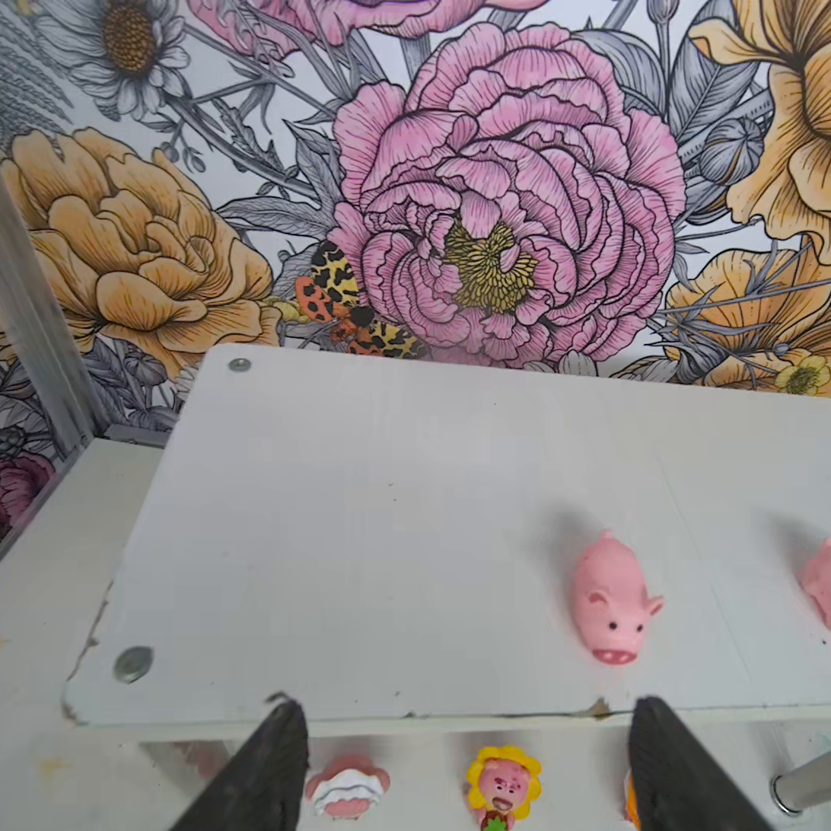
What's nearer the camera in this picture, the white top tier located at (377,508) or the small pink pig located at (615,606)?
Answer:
small pink pig
